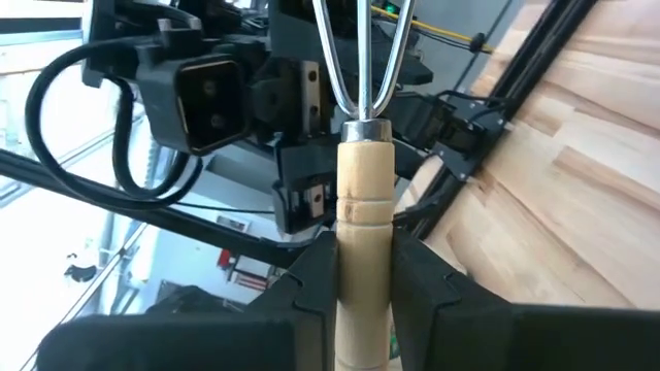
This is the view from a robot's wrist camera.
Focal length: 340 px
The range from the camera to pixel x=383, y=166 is 95 millimeters.
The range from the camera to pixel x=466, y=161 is 580 millimeters.
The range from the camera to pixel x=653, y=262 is 299 millimeters.
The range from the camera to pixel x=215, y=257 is 5364 millimeters.
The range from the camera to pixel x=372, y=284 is 94 millimeters.
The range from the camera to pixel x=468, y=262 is 521 millimeters.
